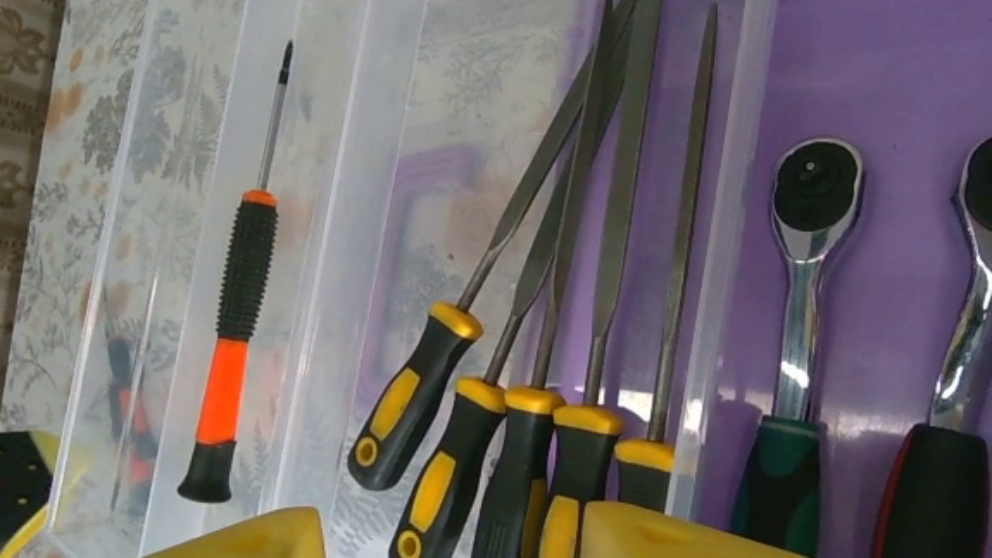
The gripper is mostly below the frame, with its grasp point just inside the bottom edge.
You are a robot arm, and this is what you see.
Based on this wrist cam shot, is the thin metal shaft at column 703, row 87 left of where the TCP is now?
No

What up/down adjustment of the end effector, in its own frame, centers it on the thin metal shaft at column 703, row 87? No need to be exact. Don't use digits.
Up: forty-four millimetres

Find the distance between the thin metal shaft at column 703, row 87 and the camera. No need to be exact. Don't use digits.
One hundred seventy-one millimetres

